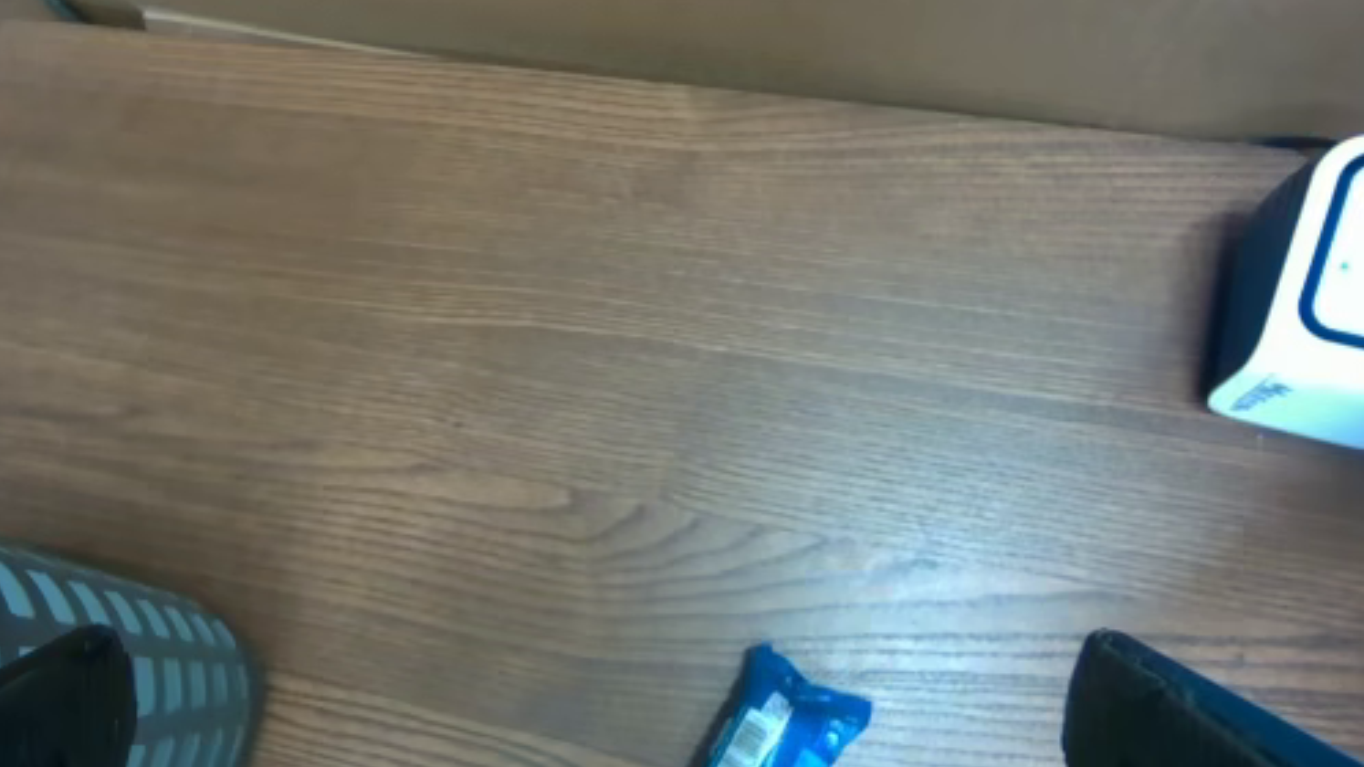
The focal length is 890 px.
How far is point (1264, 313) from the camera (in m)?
0.406
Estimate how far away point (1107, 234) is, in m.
0.484
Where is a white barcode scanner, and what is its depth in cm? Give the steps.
Position in the image: (1337, 324)
Edges: (1335, 146), (1335, 442)
Size in pixels = 442 − 146 = 296 px
True size ≈ 14.0 cm
Distance from the camera = focal length × true size / size in pixels = 890 × 14.0 / 296 = 42.1 cm
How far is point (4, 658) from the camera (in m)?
0.249
